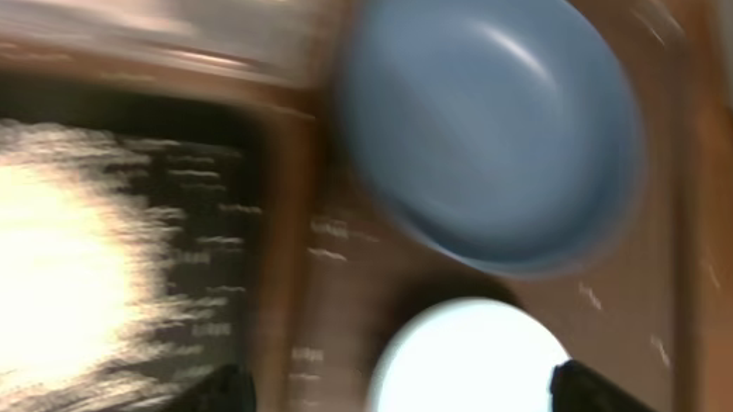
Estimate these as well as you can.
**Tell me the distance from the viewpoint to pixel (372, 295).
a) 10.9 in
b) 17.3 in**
a

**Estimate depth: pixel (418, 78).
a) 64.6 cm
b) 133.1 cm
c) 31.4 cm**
c

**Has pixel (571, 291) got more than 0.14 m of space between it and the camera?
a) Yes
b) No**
a

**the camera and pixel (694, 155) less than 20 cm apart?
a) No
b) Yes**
a

